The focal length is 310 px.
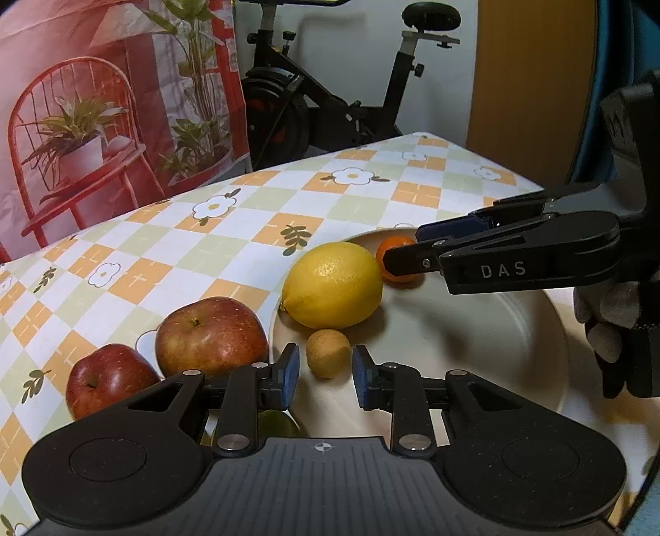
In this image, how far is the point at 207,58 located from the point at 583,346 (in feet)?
4.115

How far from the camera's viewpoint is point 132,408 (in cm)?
6.9

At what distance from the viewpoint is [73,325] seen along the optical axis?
0.226 metres

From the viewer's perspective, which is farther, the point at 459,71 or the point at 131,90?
the point at 459,71

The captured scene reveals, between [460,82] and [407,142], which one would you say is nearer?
[407,142]

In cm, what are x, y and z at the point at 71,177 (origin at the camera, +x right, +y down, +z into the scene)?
(-66.3, -26.8, 57.4)

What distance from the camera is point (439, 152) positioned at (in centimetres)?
45.6

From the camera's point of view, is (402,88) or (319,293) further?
(402,88)

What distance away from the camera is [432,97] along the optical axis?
113.2cm

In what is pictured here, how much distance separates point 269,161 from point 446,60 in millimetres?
940

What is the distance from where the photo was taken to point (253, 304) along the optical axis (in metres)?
0.240

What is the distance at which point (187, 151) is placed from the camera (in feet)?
3.107

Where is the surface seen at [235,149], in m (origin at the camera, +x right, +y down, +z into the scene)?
(-0.368, -0.541, 1.175)

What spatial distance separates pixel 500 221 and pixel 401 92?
1.003 metres

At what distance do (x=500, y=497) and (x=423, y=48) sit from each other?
144.9 centimetres

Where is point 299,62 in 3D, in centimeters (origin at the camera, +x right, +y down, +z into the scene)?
(-12.1, -106.9, 125.0)

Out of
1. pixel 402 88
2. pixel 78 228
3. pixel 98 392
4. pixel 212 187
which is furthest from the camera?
pixel 402 88

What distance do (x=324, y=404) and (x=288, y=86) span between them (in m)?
1.237

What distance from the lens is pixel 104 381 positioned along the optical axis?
126 millimetres

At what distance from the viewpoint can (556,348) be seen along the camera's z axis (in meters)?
0.159

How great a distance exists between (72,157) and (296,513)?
0.904 metres

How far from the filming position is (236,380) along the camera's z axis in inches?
3.73

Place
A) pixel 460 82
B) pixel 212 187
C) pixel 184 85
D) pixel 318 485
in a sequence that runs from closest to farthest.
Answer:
pixel 318 485 < pixel 212 187 < pixel 184 85 < pixel 460 82
